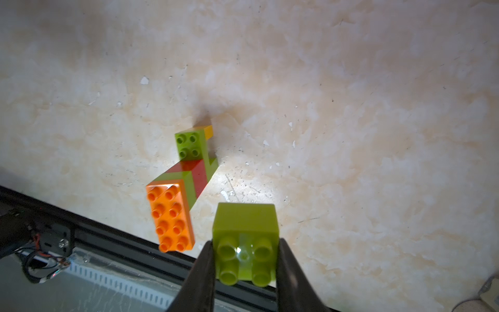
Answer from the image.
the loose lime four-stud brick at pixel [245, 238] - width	3.1 cm
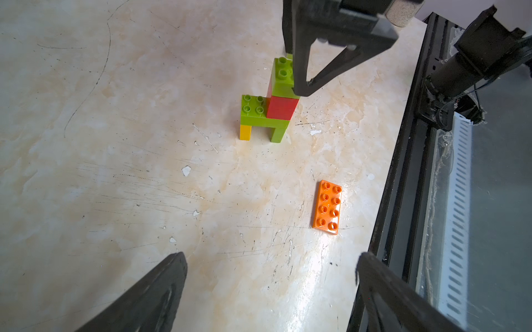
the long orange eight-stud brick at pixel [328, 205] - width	3.5 cm
